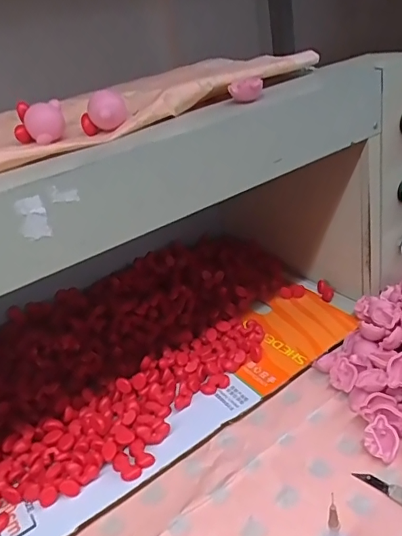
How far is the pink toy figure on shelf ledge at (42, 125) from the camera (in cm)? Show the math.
Opposite edges: (14, 128), (65, 128)
True span ≈ 3.9 cm
Apparent span = 65 − 14 = 51 px
Focal length ≈ 470 px
Depth = focal length × true span / apparent span = 470 × 3.9 / 51 = 35.9 cm
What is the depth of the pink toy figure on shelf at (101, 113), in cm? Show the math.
Opposite edges: (81, 116), (127, 116)
True span ≈ 3.6 cm
Apparent span = 127 − 81 = 46 px
Depth = focal length × true span / apparent span = 470 × 3.6 / 46 = 36.8 cm
